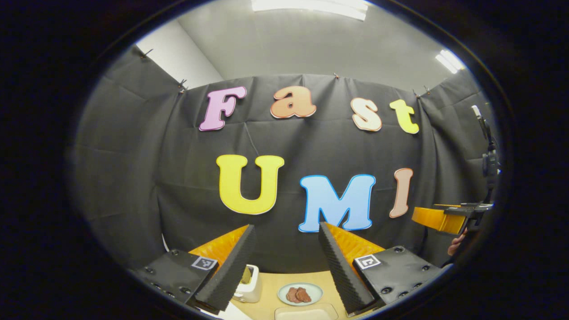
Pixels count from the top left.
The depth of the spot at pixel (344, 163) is 632 millimetres.
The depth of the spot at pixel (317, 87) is 763 millimetres.
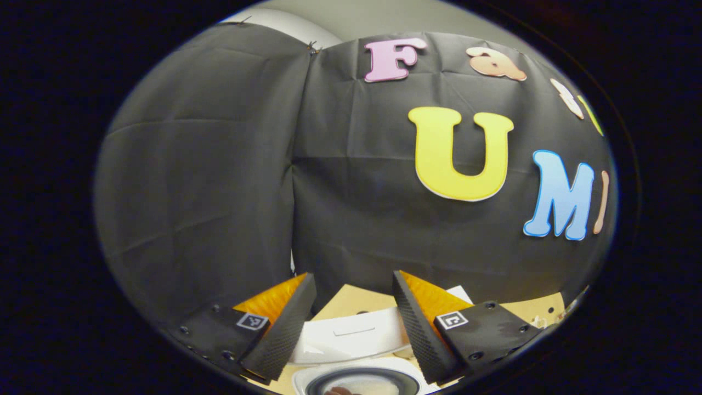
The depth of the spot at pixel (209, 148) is 415 millimetres.
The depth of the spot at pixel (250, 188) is 583 millimetres.
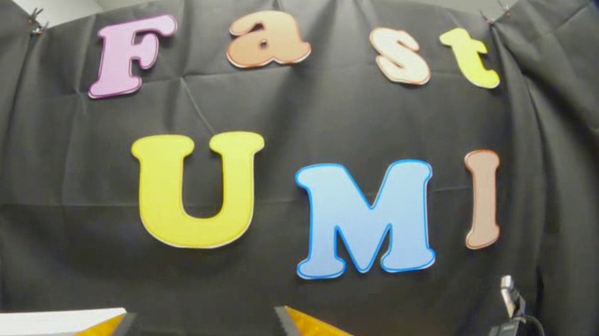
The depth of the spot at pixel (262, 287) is 709 millimetres.
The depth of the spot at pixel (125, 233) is 682 millimetres.
